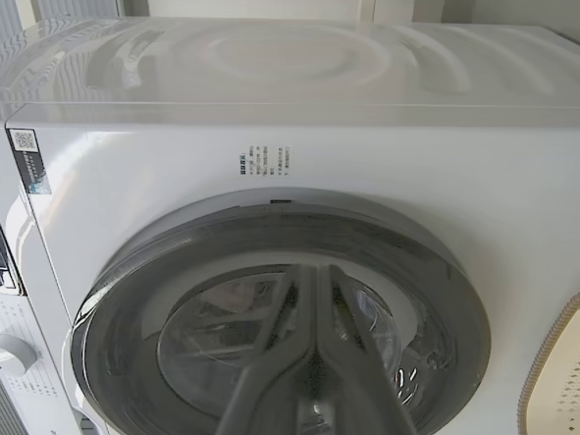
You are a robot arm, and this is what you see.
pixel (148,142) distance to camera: 16 in.
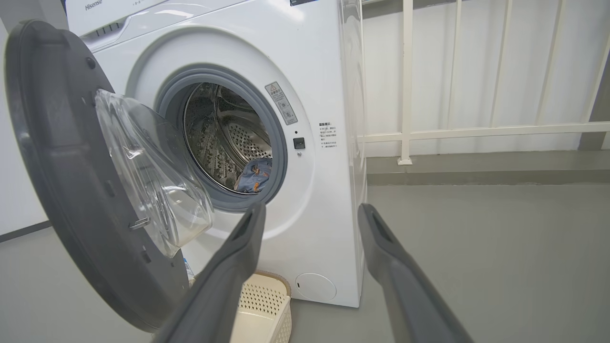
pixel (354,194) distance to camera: 18 in.
